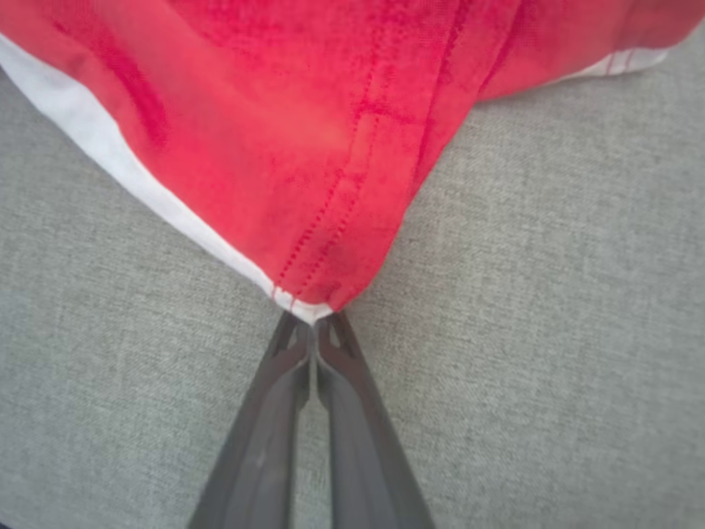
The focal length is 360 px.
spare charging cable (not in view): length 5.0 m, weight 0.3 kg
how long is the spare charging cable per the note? 5.0 m
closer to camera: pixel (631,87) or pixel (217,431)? pixel (217,431)
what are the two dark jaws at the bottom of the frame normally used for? gripping and picking things up
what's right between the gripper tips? the white-edged corner of the red cloth
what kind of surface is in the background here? a plain grey, fabric-like surface
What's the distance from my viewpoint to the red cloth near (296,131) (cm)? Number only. 9.8
